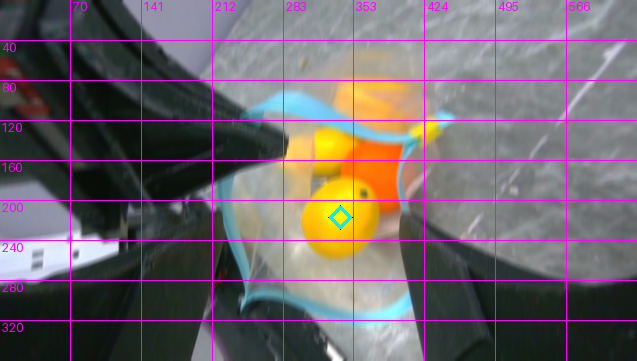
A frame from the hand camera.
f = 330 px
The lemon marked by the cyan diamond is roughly 2.9 inches across.
